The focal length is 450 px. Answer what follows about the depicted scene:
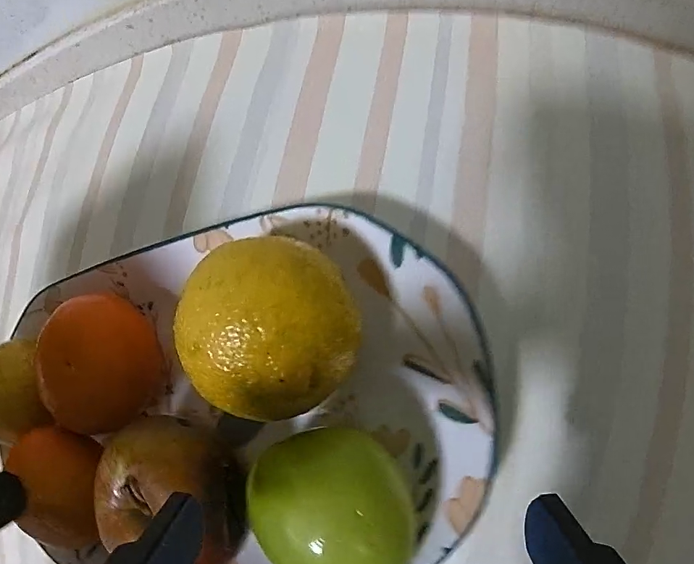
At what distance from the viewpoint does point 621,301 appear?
0.510 ft

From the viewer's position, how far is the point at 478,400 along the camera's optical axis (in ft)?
0.45

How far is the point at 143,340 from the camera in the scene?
0.575 feet

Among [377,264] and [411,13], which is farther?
[411,13]

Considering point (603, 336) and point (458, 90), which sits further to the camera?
point (458, 90)

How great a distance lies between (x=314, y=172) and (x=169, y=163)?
9.0cm

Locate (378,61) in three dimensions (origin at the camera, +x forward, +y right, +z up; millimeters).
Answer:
(210, 15, 114)

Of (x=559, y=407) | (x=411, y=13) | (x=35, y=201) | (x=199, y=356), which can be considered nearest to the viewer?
(x=199, y=356)

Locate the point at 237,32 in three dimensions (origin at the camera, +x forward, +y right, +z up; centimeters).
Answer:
(24.3, -6.7, 15.9)

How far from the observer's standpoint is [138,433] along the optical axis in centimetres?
13.8

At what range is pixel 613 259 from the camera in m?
0.16

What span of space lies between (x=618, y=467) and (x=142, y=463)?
177 mm

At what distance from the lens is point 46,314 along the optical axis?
21.2cm

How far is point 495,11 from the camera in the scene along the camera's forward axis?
198 millimetres

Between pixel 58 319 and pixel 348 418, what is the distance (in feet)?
0.43

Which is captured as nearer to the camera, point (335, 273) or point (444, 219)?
point (335, 273)

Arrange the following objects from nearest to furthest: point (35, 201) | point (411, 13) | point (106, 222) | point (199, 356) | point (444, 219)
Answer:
point (199, 356)
point (444, 219)
point (411, 13)
point (106, 222)
point (35, 201)

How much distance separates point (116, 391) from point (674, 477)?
0.23 meters

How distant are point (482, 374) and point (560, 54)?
6.57 inches

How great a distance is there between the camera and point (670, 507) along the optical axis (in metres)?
0.13

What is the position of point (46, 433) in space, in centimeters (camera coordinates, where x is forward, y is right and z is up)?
(15.8, -13.5, -5.9)

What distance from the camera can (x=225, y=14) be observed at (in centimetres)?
23.1

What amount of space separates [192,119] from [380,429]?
19.6 centimetres
